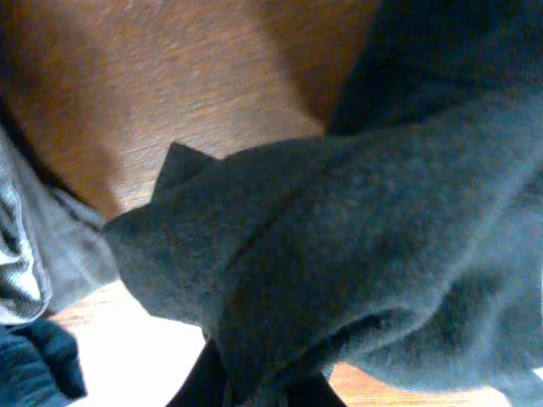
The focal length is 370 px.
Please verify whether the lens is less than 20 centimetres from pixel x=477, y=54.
Yep
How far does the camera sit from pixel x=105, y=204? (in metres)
0.143 metres from the camera.
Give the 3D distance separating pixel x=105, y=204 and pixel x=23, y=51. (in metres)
0.059 metres or so.
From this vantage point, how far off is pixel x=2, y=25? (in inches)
4.4 inches.
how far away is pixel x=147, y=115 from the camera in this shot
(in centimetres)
12.1 centimetres or so.
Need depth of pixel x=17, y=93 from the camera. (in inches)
Somewhere near 4.9 inches.
